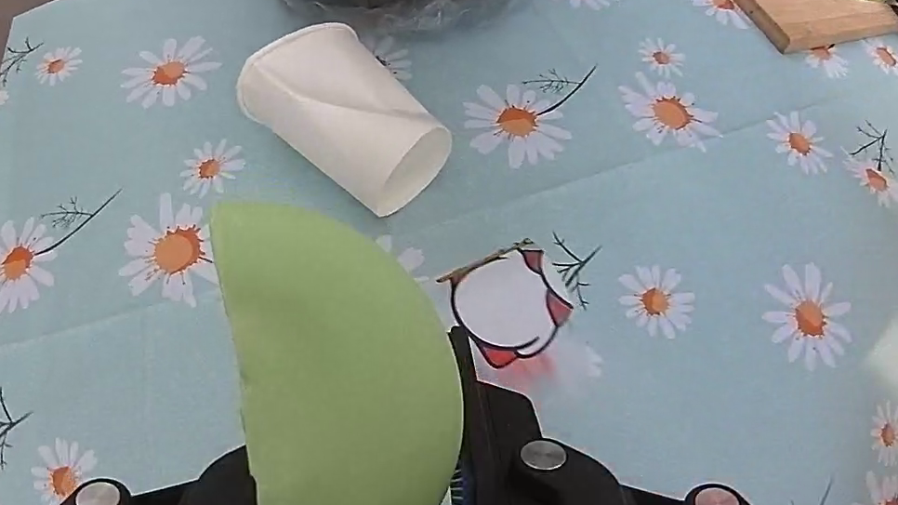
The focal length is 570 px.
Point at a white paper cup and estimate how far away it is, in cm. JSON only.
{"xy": [313, 86], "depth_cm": 26.5}
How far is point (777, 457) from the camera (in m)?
0.221
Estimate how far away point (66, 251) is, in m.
0.279
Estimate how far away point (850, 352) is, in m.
0.248
